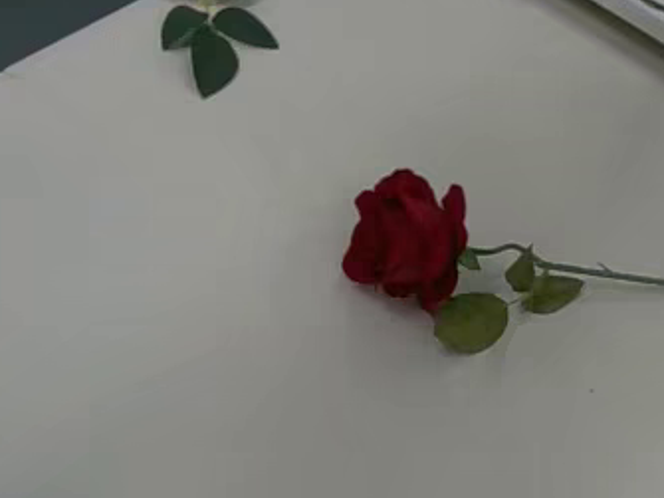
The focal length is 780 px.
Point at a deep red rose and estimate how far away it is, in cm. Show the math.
Location: (399, 235)
Edges: (390, 294), (425, 181)
Span in the image = sqrt((425 - 390)^2 + (294 - 181)^2) = 118 px
Actual span ≈ 8.0 cm
Distance from the camera = focal length * actual span / span in the image = 780 * 8.0 / 118 = 52.9 cm
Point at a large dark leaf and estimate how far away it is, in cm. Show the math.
Location: (215, 62)
Edges: (194, 63), (237, 56)
Span in the image = sqrt((237 - 194)^2 + (63 - 56)^2) = 44 px
Actual span ≈ 3.6 cm
Distance from the camera = focal length * actual span / span in the image = 780 * 3.6 / 44 = 63.8 cm
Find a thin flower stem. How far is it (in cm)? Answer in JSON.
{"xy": [482, 252], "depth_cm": 55.5}
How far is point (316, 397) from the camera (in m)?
0.480
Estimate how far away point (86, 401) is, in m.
0.436
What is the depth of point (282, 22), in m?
0.680
